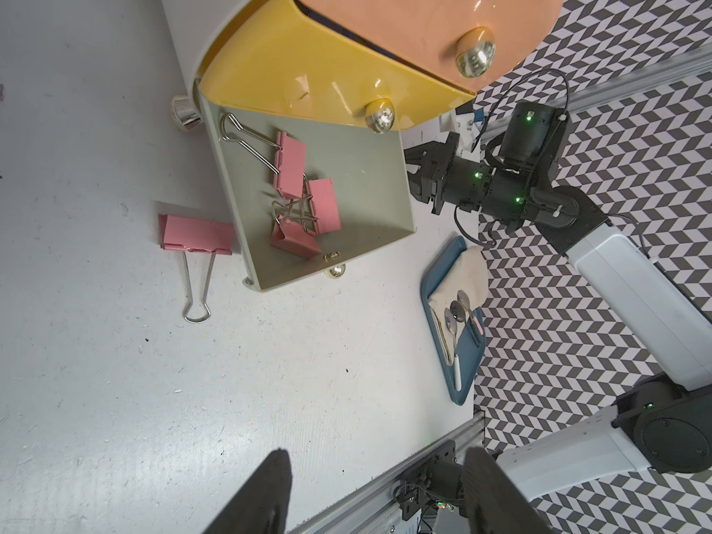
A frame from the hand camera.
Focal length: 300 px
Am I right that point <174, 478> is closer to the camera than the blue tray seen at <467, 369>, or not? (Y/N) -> Y.
